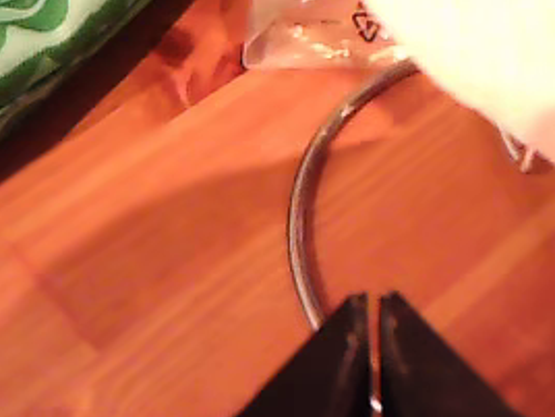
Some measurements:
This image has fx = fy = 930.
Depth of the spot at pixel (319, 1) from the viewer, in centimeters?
Around 30.1 centimeters.
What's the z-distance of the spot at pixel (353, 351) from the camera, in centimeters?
About 11.3 centimeters from the camera.
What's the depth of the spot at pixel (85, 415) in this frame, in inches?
Its depth is about 9.2 inches.
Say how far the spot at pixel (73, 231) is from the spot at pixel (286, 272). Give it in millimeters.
Estimated: 60 millimeters.
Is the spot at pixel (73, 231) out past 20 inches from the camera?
No.
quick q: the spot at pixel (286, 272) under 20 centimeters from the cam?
No.
